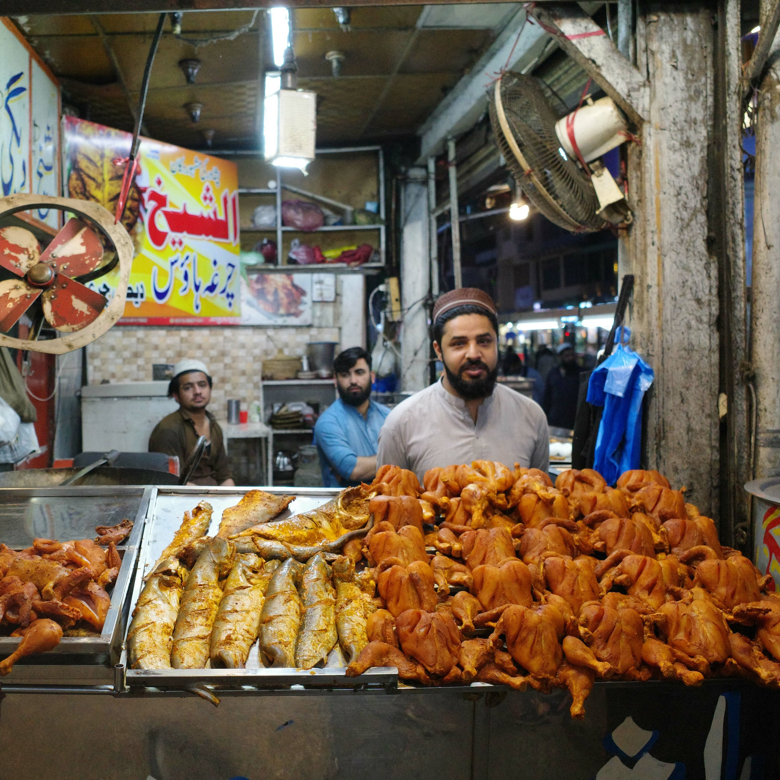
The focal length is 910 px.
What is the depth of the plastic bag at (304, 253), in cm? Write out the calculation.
Edges: (288, 252), (325, 260)
Actual size: about 21.2 cm
Size in pixels = sqrt((325 - 288)^2 + (260 - 252)^2) = 38 px
Depth = focal length * actual size / size in pixels = 910 * 21.2 / 38 = 507.7 cm
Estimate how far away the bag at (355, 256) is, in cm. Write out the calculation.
Edges: (334, 261), (373, 247)
Actual size: about 23.0 cm
Size in pixels = sqrt((373 - 334)^2 + (261 - 247)^2) = 41 px
Depth = focal length * actual size / size in pixels = 910 * 23.0 / 41 = 510.5 cm
